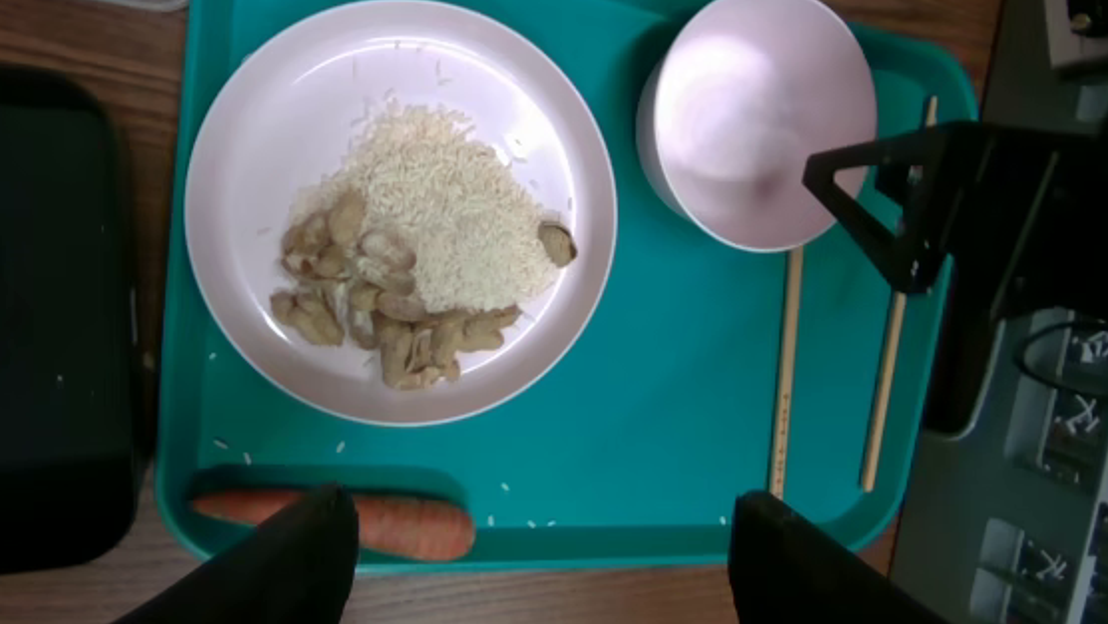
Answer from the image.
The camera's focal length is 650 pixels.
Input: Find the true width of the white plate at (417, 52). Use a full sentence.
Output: The physical width of the white plate at (417, 52) comes out to 185 millimetres.
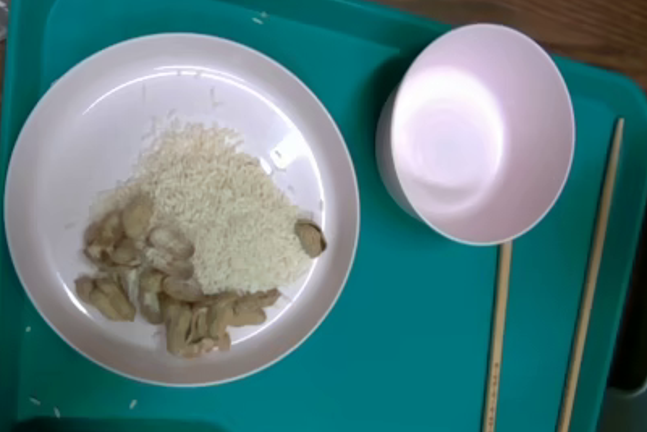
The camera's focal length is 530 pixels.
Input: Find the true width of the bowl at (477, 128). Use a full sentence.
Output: The physical width of the bowl at (477, 128) comes out to 115 millimetres.
